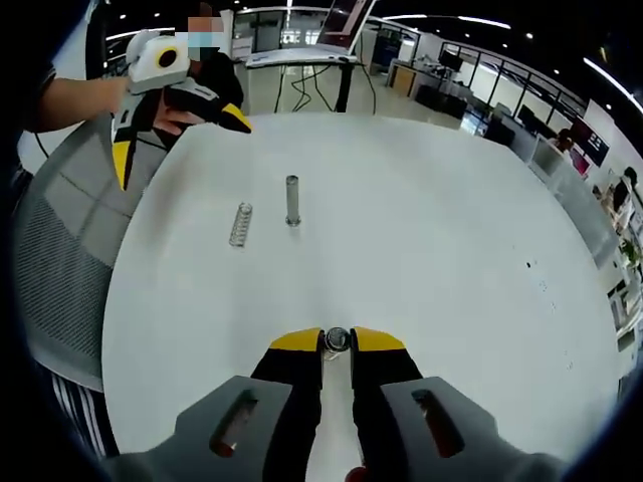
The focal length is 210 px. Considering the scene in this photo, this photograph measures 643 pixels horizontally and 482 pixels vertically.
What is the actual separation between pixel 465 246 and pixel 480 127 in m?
5.280

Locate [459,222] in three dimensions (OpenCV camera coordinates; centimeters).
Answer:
(18.6, -2.3, 26.2)

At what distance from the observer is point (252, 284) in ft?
0.589

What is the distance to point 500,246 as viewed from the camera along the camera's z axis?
0.244 metres

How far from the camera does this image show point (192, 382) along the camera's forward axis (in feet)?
0.379

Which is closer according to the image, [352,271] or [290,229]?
[352,271]

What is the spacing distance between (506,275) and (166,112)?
1.686 ft

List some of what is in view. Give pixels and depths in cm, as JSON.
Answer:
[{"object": "spring-covered pin", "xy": [336, 336], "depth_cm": 12.0}, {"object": "loose spring", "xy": [242, 223], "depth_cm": 21.7}, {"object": "bare metal pin", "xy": [292, 201], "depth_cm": 20.3}]

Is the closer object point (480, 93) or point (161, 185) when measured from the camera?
point (161, 185)

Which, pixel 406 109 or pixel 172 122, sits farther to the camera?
pixel 406 109

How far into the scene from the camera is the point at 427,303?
183mm

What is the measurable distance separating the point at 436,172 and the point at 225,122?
0.346 m

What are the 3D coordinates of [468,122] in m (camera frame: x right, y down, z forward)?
(3.220, -2.685, 3.578)

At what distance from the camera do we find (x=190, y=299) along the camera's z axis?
0.160 meters

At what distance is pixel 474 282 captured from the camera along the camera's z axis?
20.2 cm

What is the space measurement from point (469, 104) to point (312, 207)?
564.2 cm

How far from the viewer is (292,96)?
229.6 cm

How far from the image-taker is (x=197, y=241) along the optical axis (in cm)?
20.0
